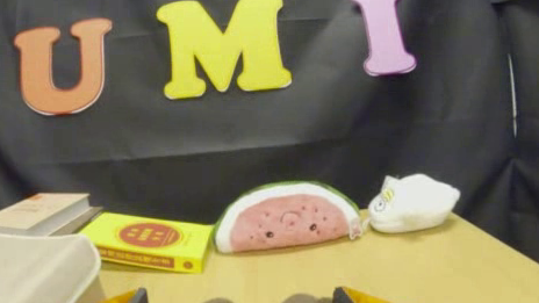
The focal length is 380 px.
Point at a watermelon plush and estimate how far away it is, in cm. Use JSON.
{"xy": [299, 214], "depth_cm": 72.6}
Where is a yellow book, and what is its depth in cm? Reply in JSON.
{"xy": [153, 243], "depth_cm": 68.7}
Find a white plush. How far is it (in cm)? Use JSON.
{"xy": [411, 204], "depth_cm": 70.2}
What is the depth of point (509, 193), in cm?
103.8
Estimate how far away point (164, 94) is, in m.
1.05
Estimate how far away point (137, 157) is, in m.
1.04
